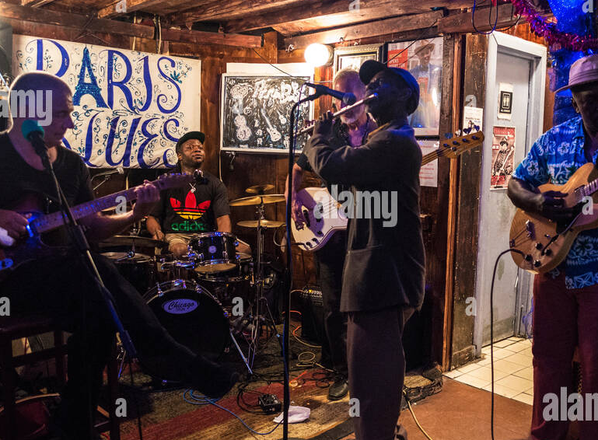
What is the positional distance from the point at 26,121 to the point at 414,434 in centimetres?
297

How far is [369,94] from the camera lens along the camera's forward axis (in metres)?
3.11

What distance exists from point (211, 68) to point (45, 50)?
183 cm

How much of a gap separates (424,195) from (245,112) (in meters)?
2.66

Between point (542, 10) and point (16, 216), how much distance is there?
438 centimetres

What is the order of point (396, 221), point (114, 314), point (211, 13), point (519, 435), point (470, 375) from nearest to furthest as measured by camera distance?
1. point (114, 314)
2. point (396, 221)
3. point (519, 435)
4. point (470, 375)
5. point (211, 13)

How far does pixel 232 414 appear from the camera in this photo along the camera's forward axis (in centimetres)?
416

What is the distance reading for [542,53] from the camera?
18.8 feet

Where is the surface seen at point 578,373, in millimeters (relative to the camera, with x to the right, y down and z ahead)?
(1822, 1002, 3469)

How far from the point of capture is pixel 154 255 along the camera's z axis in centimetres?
527

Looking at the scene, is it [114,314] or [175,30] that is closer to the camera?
[114,314]

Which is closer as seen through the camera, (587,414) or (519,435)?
(587,414)

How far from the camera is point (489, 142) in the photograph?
5.21 m

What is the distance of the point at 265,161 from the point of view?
23.3 feet

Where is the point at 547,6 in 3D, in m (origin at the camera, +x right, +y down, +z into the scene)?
(2.19, -1.88, 4.82)

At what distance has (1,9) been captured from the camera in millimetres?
5781

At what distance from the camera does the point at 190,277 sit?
16.3 feet

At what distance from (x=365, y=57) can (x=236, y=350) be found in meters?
3.30

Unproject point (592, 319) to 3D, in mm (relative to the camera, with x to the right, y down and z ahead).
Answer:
(1543, 525, 2799)

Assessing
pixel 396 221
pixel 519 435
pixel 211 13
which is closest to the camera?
pixel 396 221

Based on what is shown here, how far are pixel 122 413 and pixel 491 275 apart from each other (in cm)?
363

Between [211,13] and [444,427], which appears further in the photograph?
[211,13]

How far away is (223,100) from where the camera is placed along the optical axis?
7039 millimetres
